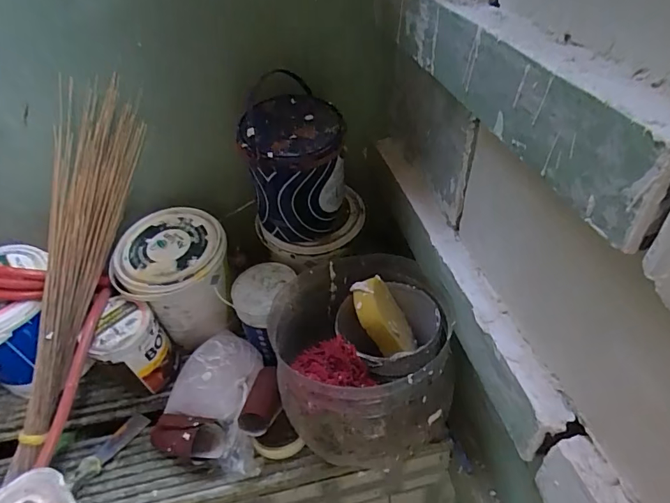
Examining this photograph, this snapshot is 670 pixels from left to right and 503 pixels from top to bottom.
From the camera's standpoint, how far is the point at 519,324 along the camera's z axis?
48.2cm

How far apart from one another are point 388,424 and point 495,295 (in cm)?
19.5

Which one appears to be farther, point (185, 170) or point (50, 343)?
point (185, 170)

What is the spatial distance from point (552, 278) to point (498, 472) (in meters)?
0.33

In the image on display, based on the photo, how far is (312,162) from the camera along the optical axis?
589mm

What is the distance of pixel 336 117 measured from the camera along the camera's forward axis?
0.62 metres

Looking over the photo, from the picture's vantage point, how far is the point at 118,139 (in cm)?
65.7

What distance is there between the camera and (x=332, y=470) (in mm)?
643

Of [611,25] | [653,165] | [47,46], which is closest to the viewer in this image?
[653,165]

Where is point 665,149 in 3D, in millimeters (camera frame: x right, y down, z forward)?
(171, -53, 232)

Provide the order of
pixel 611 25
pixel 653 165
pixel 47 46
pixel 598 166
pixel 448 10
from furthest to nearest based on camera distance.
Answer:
pixel 47 46, pixel 448 10, pixel 611 25, pixel 598 166, pixel 653 165

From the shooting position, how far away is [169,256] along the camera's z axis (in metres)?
0.71

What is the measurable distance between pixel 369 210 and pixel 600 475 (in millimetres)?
493

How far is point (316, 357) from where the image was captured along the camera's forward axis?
607 mm

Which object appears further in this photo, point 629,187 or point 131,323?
point 131,323

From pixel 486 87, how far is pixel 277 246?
1.355 feet

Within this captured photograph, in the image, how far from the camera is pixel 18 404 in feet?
2.48

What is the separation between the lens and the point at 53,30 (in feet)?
2.00

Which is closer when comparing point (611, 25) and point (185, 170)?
point (611, 25)

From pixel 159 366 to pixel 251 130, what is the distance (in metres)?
0.41

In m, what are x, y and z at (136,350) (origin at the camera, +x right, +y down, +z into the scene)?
(-0.290, 0.144, 0.652)

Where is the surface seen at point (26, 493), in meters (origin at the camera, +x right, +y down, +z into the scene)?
(-0.200, 0.156, 0.290)

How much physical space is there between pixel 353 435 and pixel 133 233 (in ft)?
1.59
